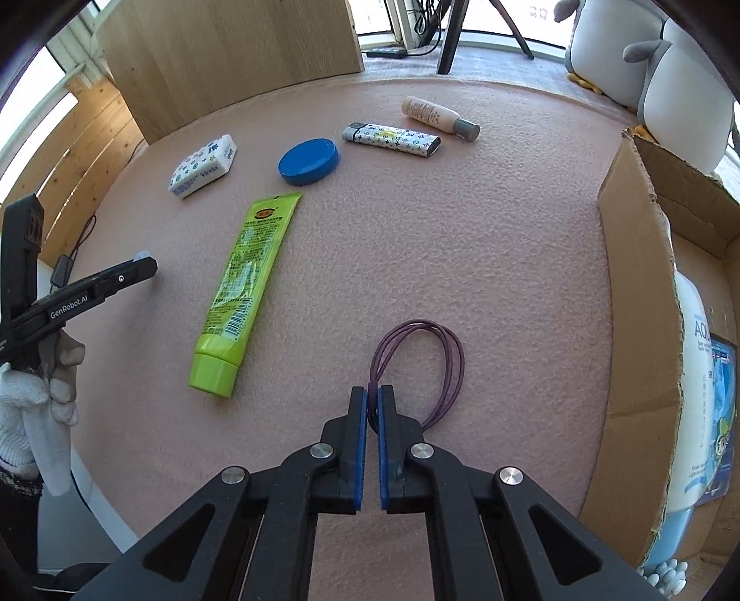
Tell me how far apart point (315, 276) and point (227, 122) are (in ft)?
1.168

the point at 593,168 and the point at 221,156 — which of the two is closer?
the point at 593,168

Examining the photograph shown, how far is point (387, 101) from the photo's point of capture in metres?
0.229

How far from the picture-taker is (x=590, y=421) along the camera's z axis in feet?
0.350

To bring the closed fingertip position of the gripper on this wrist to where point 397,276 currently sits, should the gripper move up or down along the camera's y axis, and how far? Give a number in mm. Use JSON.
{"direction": "up", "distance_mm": 61}

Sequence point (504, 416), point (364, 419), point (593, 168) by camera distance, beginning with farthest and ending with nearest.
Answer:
1. point (593, 168)
2. point (504, 416)
3. point (364, 419)

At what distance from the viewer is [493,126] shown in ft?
0.615

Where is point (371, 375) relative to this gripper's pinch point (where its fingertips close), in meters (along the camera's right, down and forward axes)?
(-0.001, -0.010, 0.006)

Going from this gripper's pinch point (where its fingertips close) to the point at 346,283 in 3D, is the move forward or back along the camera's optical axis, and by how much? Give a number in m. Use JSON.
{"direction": "forward", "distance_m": 0.034}

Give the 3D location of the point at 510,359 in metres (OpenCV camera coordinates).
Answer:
(0.069, 0.019, 0.128)

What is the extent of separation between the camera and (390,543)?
10.9cm

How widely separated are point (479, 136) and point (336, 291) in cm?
17.4

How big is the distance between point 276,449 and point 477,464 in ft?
0.342

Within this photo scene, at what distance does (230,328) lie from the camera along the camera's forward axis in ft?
0.485

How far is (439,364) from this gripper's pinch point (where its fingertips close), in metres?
0.036

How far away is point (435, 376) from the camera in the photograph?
5.29 inches

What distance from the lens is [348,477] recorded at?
0.072 m

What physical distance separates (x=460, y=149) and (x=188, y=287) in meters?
0.242

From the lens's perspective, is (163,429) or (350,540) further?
(163,429)

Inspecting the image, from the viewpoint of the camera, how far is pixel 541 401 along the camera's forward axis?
4.63 inches

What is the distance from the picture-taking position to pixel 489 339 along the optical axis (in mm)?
134

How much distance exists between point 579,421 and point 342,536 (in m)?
0.134

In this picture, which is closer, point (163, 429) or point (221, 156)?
point (163, 429)

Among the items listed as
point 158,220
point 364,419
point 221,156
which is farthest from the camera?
point 158,220

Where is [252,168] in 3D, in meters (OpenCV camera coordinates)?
(-0.117, -0.150, 0.234)

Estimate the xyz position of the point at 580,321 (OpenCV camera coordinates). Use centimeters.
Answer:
(11.3, 0.0, 12.5)

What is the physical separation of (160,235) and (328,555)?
0.329 m
